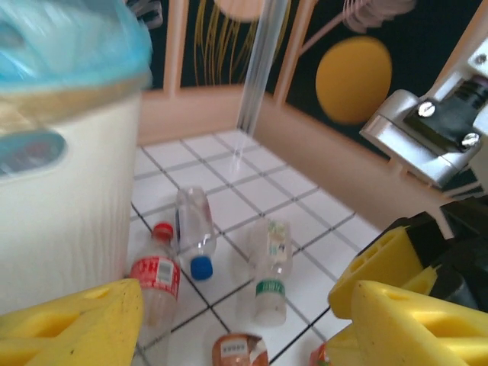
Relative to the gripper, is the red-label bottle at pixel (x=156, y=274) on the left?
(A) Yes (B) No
A

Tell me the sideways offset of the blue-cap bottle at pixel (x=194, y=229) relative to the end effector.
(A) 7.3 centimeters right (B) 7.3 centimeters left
B

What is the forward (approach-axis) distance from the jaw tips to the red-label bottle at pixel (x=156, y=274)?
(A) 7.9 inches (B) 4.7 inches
A

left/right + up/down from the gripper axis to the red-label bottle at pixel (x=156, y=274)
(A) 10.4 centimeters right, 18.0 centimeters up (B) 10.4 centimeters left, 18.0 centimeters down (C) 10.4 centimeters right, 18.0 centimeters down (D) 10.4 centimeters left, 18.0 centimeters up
B

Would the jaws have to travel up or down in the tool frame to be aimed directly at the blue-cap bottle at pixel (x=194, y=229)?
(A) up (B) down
B

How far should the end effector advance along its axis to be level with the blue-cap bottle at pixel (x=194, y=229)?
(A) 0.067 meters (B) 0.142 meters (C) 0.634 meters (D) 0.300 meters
D

